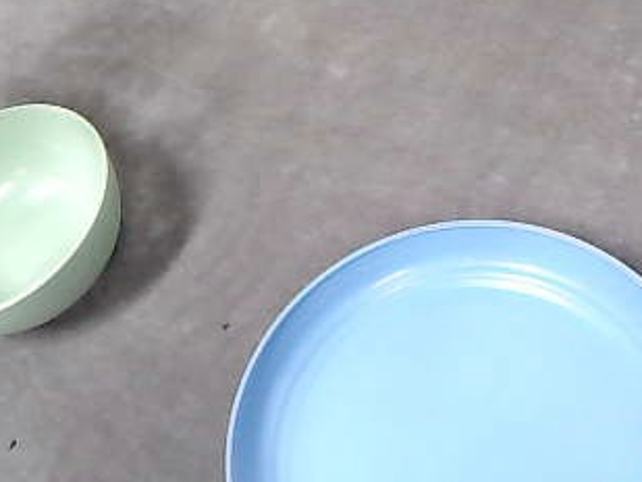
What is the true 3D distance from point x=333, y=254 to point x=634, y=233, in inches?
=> 5.7 in
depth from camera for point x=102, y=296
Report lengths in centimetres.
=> 50.2 cm
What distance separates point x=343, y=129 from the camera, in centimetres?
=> 51.4 cm
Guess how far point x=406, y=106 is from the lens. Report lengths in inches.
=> 20.1 in
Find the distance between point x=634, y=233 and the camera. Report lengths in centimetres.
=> 43.2 cm
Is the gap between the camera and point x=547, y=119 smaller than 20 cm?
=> no
